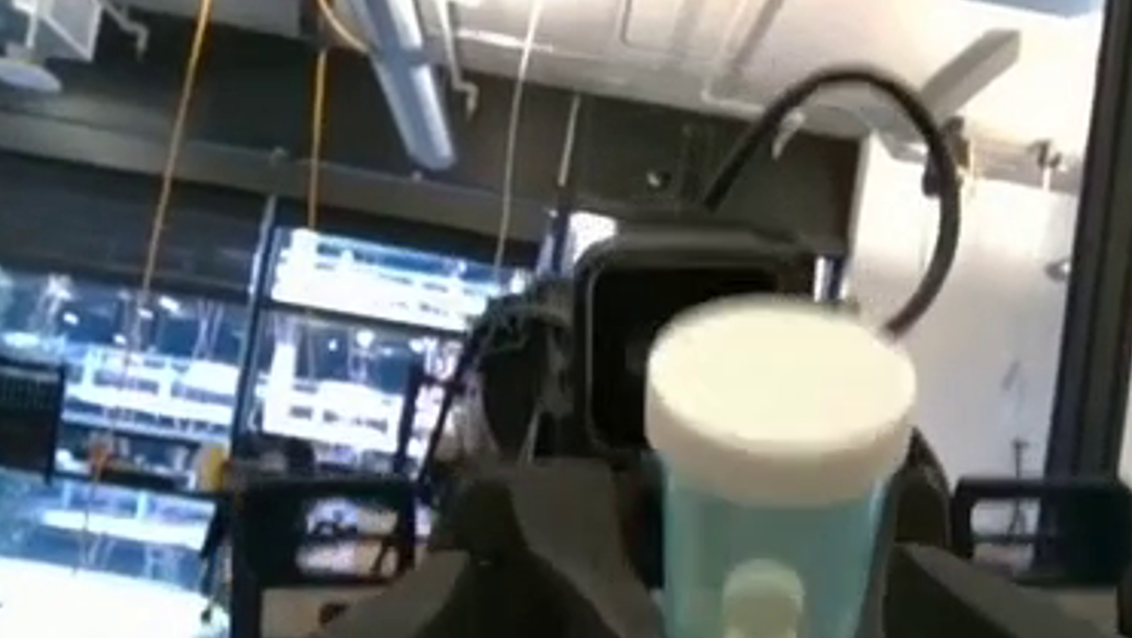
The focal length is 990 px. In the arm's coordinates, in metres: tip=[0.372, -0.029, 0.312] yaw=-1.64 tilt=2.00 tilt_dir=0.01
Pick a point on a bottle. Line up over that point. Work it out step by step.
Bottle: at (776, 596)
Spot straight below the gripper: (674, 614)
Offset right in the image ≈ 0.009 m
Offset up in the image ≈ -0.010 m
Image right, in the arm's axes = (cos(yaw), sin(yaw)) = (cos(-1.64), sin(-1.64)) = (-0.069, -0.998)
Image up, in the arm's axes = (-sin(yaw), cos(yaw)) = (0.998, -0.069)
Move = offset right × image right + offset up × image up = 0.009 × (-0.069, -0.998) + (-0.010) × (0.998, -0.069) = (-0.011, -0.008) m
New position = tip + move = (0.372, -0.029) + (-0.011, -0.008) = (0.361, -0.037) m
Length of the move = √((-0.011)² + (-0.008)²) = 0.014 m
Already lined up (within 0.02 m)? 0.014 < 0.02, so yes
